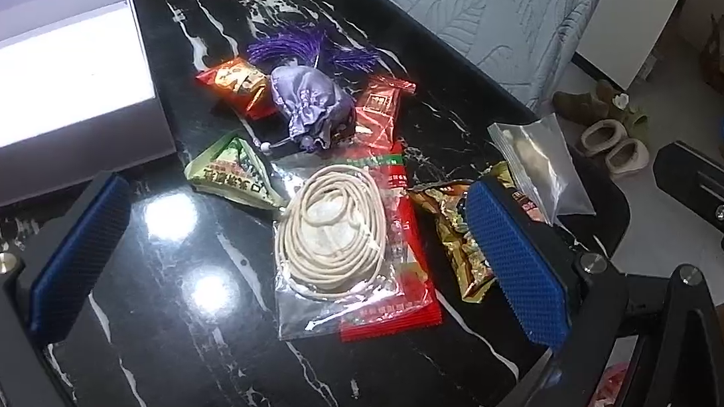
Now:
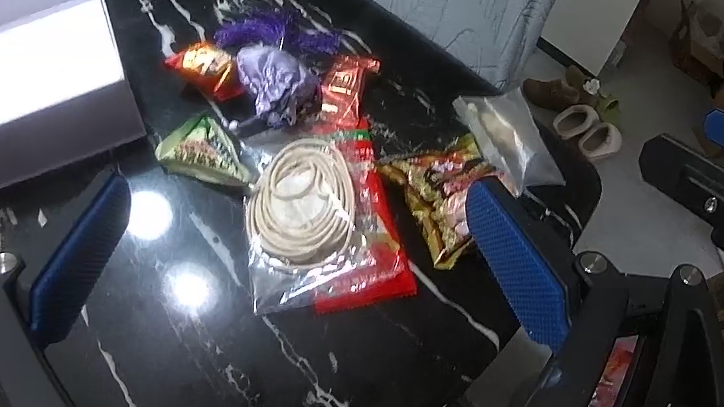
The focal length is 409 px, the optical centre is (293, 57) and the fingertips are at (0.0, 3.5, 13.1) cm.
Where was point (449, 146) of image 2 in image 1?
[483, 173]
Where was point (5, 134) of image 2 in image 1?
[33, 146]
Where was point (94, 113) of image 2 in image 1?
[124, 129]
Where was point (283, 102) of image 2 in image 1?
[317, 126]
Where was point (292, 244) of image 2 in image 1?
[321, 271]
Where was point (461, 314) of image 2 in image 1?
[484, 345]
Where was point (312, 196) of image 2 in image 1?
[343, 224]
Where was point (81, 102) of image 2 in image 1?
[111, 118]
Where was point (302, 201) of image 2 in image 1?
[333, 229]
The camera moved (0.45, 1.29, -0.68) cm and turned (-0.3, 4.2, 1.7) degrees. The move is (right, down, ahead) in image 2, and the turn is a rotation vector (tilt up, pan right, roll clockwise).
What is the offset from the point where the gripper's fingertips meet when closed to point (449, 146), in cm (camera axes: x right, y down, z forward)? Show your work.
Same point in image 1: (483, 173)
Lens distortion: too large to triangulate
Depth by eye: about 26.8 cm
Right of the camera: about 11.0 cm
Down from the camera: about 6.2 cm
From the fingertips = (right, down, depth) - fingertips = (11.0, 6.2, 26.8) - (0.0, 3.5, 13.1) = (11.0, 2.7, 13.7) cm
Between the fingers? no
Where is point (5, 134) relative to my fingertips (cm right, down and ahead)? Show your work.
Same point in image 1: (33, 146)
Lens distortion: too large to triangulate
Depth by eye: about 21.5 cm
Right of the camera: about -18.9 cm
Down from the camera: about 5.0 cm
From the fingertips = (right, down, depth) - fingertips = (-18.9, 5.0, 21.5) - (0.0, 3.5, 13.1) = (-18.9, 1.5, 8.4) cm
Between the fingers? no
